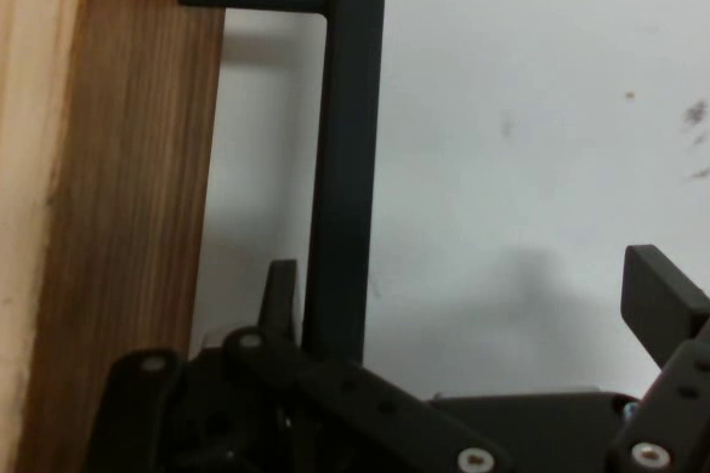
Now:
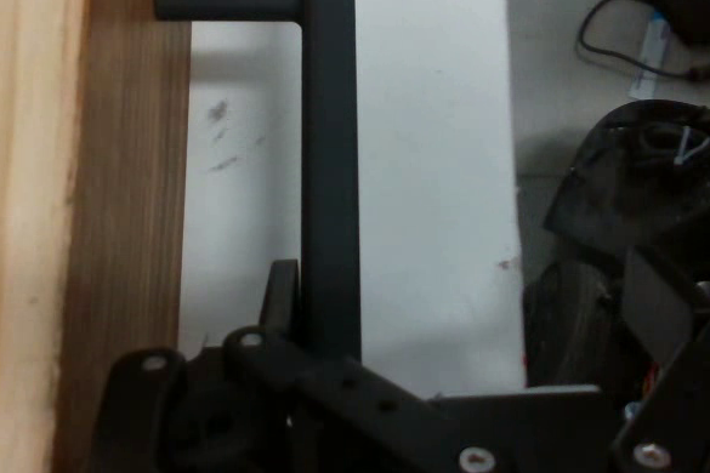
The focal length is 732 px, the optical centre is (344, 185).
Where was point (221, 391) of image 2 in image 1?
on the gripper
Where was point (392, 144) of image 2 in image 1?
out of view
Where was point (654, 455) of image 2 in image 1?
on the gripper
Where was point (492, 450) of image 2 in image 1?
on the gripper
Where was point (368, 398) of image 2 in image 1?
on the gripper
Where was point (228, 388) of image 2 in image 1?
on the gripper
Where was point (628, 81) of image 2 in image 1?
out of view
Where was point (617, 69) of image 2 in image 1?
out of view
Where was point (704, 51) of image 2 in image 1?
out of view
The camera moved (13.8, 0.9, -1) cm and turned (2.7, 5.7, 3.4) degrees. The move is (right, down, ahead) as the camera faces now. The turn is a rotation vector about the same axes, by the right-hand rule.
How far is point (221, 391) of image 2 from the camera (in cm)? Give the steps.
Same point in image 1: it moves with the camera, so can't triangulate
Depth by eye: about 12.7 cm
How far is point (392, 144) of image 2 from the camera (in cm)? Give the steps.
Same point in image 1: out of view, so can't triangulate
Depth by eye: about 26.5 cm
